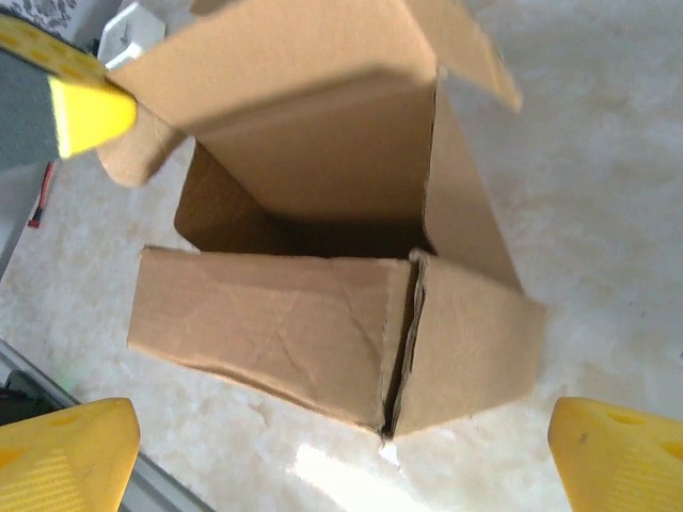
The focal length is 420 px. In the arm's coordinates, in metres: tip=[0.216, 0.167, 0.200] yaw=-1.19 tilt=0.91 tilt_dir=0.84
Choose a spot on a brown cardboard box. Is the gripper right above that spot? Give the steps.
Brown cardboard box: pixel (333, 165)
Spot straight below the gripper: (385, 417)
Error right in the picture ~ -0.038 m
Error up in the picture ~ 0.109 m
Picture right, in the arm's axes = (cos(yaw), sin(yaw)) = (cos(-1.19), sin(-1.19)) = (0.372, -0.928)
Picture up, in the arm's axes = (-sin(yaw), cos(yaw)) = (0.928, 0.372)
Move = error right * picture right + error up * picture up = -0.038 * (0.372, -0.928) + 0.109 * (0.928, 0.372) = (0.087, 0.076) m
Target = tip + move = (0.216, 0.167) + (0.087, 0.076) = (0.303, 0.243) m
Distance to move = sqrt(0.087**2 + 0.076**2) = 0.116 m
Lined up (within 0.02 m)? 0.116 >= 0.02, so no
